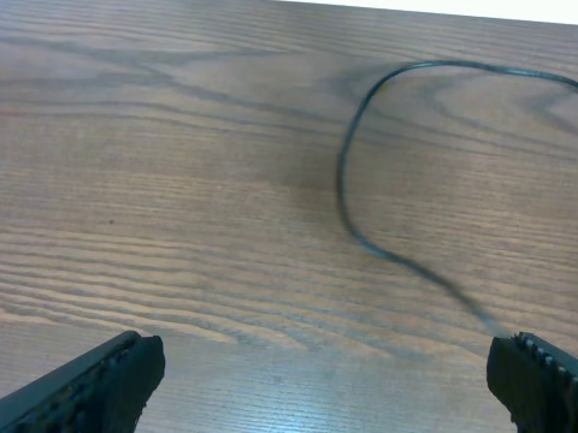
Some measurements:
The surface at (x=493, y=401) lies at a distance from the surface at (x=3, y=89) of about 55 centimeters.
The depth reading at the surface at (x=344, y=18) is 41 centimeters.
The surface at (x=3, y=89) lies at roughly 42 centimeters from the camera.
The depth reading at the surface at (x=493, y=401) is 30 centimeters.
